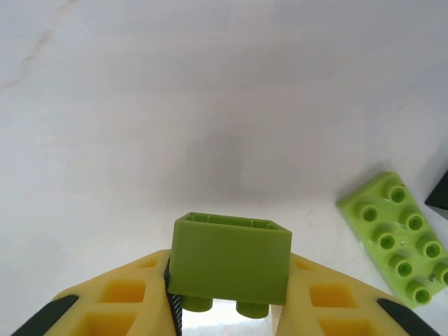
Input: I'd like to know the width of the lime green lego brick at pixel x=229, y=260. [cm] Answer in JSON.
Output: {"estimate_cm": 3.2}
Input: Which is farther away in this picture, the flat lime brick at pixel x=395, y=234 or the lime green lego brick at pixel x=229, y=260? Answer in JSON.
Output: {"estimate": "flat lime brick"}
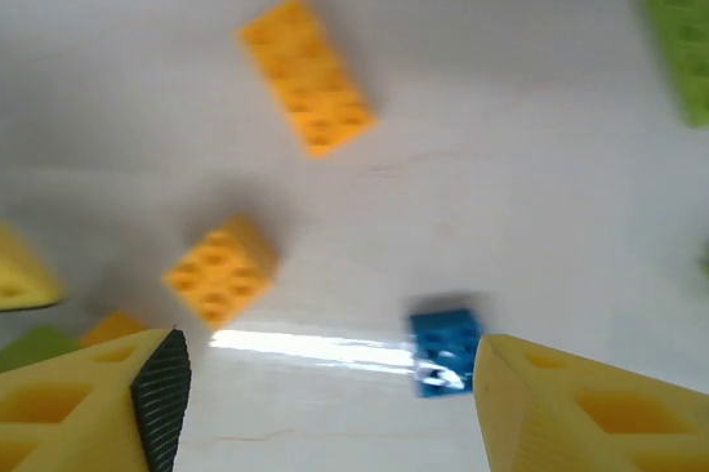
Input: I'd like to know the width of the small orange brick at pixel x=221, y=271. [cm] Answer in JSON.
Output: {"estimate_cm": 3.2}
